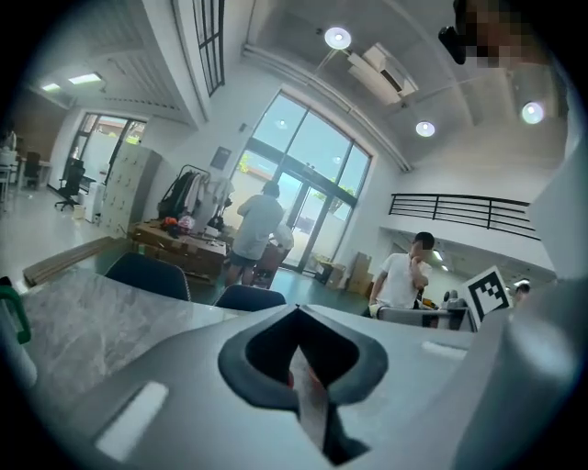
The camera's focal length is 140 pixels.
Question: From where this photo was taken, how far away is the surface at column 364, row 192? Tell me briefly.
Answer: 3.90 metres from the camera.

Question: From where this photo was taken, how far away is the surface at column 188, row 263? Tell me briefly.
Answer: 1.50 metres from the camera.

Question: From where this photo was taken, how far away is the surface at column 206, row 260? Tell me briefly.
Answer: 1.61 metres from the camera.

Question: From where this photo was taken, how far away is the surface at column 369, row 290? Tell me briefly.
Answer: 4.14 metres from the camera.

